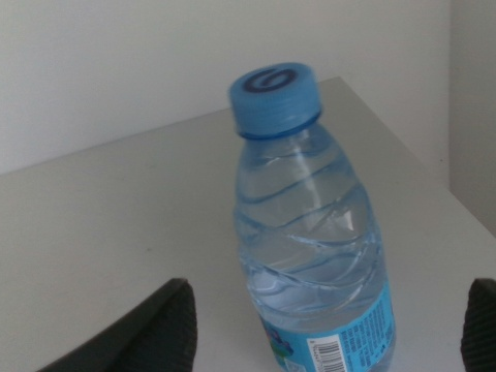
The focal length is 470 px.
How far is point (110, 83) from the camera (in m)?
0.51
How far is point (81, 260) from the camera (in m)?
0.37
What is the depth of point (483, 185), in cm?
60.3
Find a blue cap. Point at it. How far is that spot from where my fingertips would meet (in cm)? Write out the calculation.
Where the fingertips would meet: at (331, 310), depth ≈ 11.9 cm
Blue cap: at (275, 96), depth ≈ 15.3 cm
Forward = object depth - fingertip depth = 15.3 - 11.9 = 3.4 cm
Right of the fingertips ≈ -1.6 cm
Down from the fingertips ≈ -6.1 cm
Distance = √(forward² + right² + down²) = √(3.4² + (-1.6)² + (-6.1)²) = 7.2 cm
